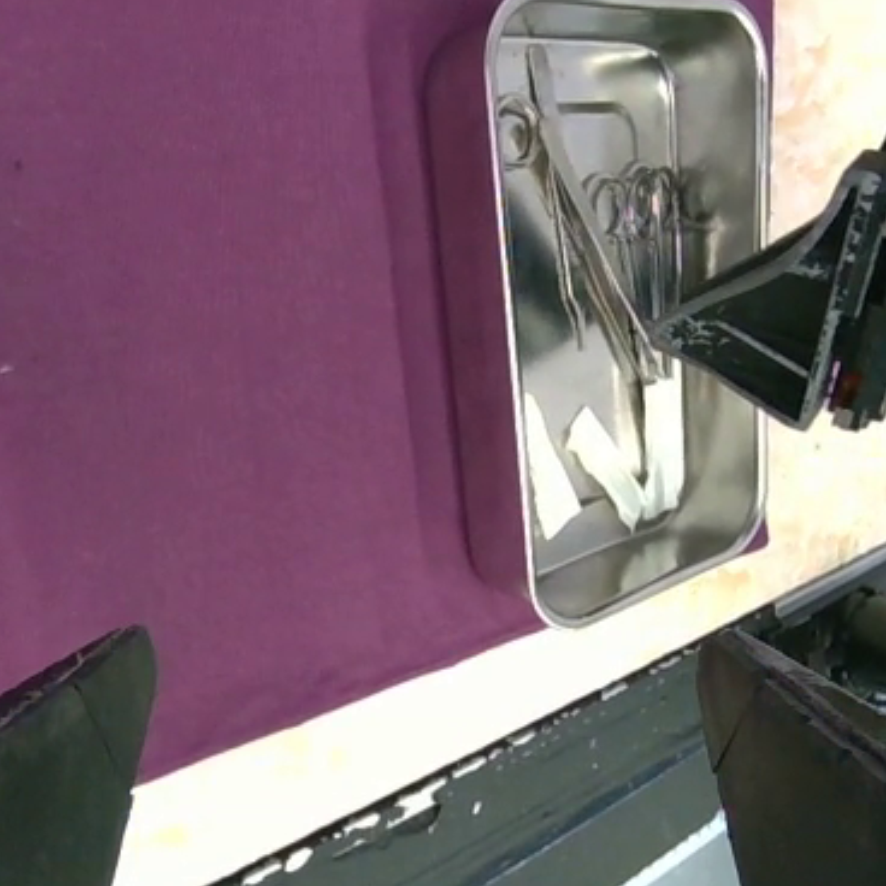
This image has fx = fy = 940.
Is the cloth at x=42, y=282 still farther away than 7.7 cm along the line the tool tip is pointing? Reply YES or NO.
YES
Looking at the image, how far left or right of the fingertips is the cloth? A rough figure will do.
Left by 12 cm
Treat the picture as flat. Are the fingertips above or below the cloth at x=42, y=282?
Below
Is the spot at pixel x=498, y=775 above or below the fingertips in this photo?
Below
